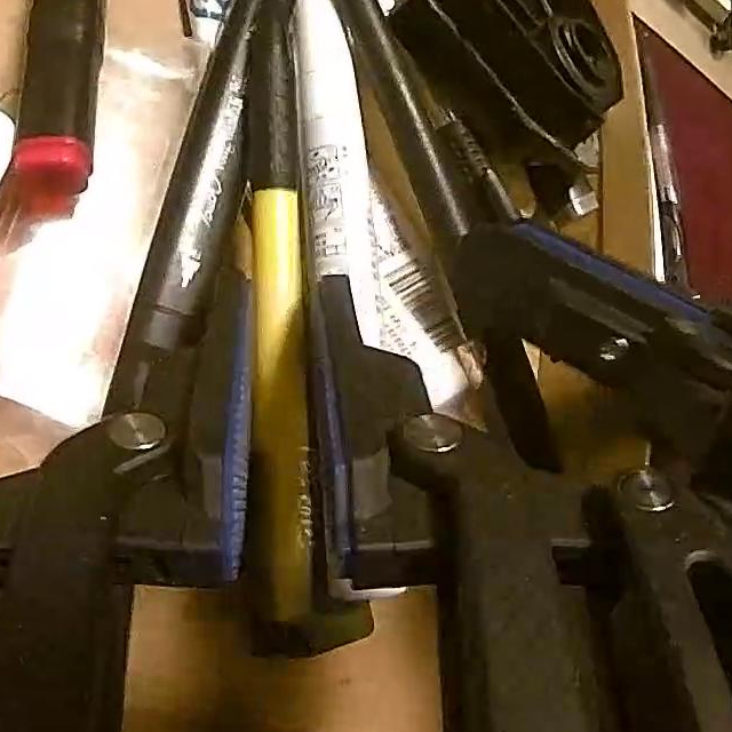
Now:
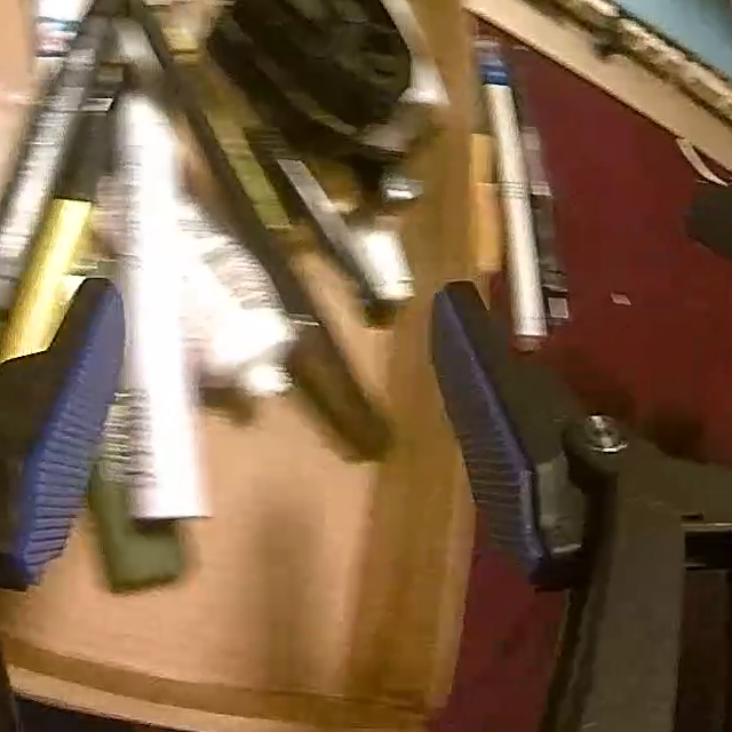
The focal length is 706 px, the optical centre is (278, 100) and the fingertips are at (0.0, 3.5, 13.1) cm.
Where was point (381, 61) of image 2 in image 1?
[590, 64]
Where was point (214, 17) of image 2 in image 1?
out of view
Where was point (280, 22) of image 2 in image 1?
[494, 8]
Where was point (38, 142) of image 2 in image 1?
[210, 134]
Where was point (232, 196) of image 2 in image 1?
[424, 205]
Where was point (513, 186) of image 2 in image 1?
[649, 191]
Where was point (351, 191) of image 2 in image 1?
[529, 202]
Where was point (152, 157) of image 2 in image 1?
[348, 159]
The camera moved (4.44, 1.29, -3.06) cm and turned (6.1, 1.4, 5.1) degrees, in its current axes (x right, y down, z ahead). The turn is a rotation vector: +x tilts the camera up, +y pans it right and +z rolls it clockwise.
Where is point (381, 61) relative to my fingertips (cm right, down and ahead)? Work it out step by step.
Same point in image 1: (590, 64)
Lens distortion: too large to triangulate
Depth by eye ≈ 19.6 cm
Right of the camera = (x − centre x) × depth / focal length = (381 − 278) × 19.6 / 706 = 2.9 cm
Down from the camera = (y − centre y) × depth / focal length = (61 − 100) × 19.6 / 706 = -1.1 cm
From the fingertips = (right, down, depth) − fingertips = (2.9, -1.1, 19.6) − (0.0, 3.5, 13.1) = (2.9, -4.6, 6.5) cm
Between the fingers? no
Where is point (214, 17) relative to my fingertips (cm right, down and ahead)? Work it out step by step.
Same point in image 1: out of view, so can't triangulate
Depth by eye ≈ 19.6 cm
Right of the camera = (x − centre x) × depth / focal length = (214 − 278) × 19.6 / 706 = -1.8 cm
Down from the camera = (y − centre y) × depth / focal length = (17 − 100) × 19.6 / 706 = -2.3 cm
From the fingertips = (right, down, depth) − fingertips = (-1.8, -2.3, 19.6) − (0.0, 3.5, 13.1) = (-1.8, -5.8, 6.5) cm
Between the fingers? no
